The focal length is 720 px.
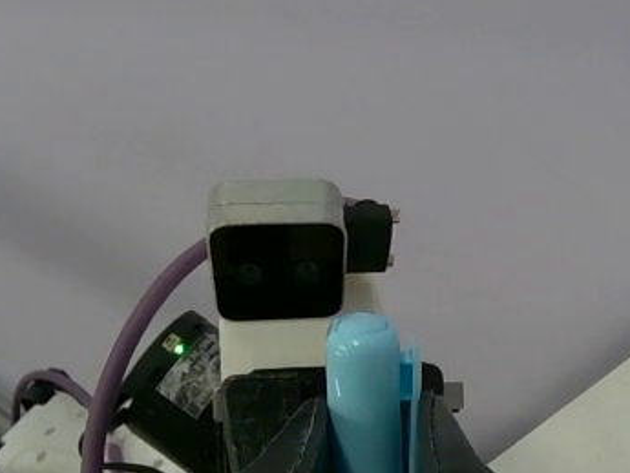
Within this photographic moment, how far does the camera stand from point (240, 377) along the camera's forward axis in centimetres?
21.4

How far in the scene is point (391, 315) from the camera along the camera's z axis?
69.5cm

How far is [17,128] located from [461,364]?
0.454 metres

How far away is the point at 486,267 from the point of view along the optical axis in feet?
2.208

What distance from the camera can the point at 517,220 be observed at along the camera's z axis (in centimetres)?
65.8

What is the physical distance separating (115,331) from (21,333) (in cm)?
9.1

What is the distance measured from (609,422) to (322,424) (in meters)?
0.537

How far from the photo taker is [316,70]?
0.633 m

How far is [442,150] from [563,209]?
0.412 ft

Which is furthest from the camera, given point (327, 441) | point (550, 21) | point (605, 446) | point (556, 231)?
point (556, 231)

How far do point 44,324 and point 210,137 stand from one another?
247mm

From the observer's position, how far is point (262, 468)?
0.335 ft

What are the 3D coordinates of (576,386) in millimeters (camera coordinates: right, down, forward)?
(266, 152, 700)

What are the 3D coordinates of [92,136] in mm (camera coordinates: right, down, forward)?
(-189, -84, 661)

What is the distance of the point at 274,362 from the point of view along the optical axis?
221 millimetres

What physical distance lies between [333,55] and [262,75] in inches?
2.45

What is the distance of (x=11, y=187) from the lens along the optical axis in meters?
0.679

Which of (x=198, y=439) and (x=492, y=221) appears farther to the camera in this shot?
(x=492, y=221)

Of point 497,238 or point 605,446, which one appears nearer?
point 605,446

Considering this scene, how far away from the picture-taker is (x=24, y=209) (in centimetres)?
68.4

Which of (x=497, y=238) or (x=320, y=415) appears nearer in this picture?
(x=320, y=415)

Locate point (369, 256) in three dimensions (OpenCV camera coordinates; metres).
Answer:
(0.018, 0.007, 0.239)

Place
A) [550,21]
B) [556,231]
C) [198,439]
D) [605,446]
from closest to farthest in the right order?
[198,439] → [605,446] → [550,21] → [556,231]
